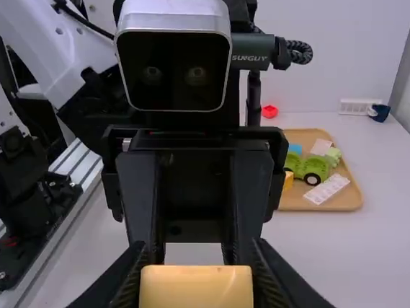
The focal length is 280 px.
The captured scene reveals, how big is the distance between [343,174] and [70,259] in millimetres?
508

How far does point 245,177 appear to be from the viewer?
12.8cm

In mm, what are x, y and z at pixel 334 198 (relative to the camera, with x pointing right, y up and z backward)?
(226, -78, -499)

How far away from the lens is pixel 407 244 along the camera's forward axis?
0.417m

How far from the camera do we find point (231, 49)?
105 millimetres

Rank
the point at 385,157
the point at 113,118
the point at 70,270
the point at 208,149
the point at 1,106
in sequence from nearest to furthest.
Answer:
the point at 208,149 < the point at 113,118 < the point at 1,106 < the point at 70,270 < the point at 385,157

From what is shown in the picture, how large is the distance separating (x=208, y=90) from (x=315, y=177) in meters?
0.464

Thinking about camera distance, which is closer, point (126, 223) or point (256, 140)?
point (126, 223)

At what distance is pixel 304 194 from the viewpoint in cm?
51.6

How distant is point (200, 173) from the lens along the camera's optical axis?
5.66 inches

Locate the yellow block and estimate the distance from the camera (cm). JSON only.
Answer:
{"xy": [195, 294], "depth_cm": 7.8}

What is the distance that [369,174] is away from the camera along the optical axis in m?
0.553

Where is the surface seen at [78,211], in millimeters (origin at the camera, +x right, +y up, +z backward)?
(-226, -102, -499)

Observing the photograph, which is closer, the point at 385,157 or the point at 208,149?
the point at 208,149

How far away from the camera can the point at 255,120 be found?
0.172 metres

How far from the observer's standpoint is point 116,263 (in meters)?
0.073

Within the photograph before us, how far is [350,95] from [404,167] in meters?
0.266
